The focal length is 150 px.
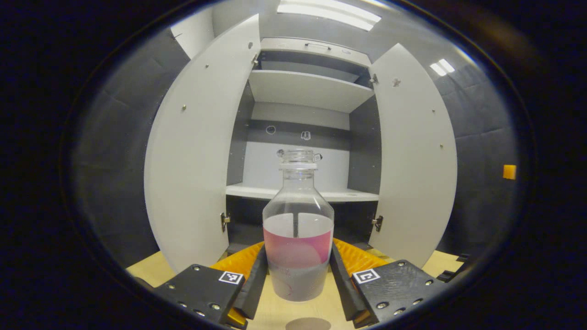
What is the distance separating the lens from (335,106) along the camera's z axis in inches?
26.39

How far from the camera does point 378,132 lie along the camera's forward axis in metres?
0.47

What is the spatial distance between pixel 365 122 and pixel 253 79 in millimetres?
520

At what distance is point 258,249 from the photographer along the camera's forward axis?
0.12 meters

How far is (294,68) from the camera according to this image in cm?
56.8

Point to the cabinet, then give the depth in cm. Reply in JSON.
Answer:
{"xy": [302, 89], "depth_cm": 54.5}

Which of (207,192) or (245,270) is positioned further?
(207,192)

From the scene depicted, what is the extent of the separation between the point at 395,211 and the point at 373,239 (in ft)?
0.47

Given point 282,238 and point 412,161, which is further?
point 412,161

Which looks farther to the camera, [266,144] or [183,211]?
[266,144]

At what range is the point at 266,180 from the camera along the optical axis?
67.6 cm

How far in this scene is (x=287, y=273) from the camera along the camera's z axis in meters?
0.10

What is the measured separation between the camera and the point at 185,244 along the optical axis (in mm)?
160

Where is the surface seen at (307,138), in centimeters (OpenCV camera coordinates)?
(6.8, -15.9, 70.6)

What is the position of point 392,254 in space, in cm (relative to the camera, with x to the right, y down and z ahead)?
(28.7, 29.0, 27.9)

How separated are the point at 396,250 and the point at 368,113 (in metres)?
0.59

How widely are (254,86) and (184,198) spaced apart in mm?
570

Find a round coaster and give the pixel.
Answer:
[308, 324]

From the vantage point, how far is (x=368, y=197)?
1.351 feet

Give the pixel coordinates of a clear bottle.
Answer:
[298, 238]
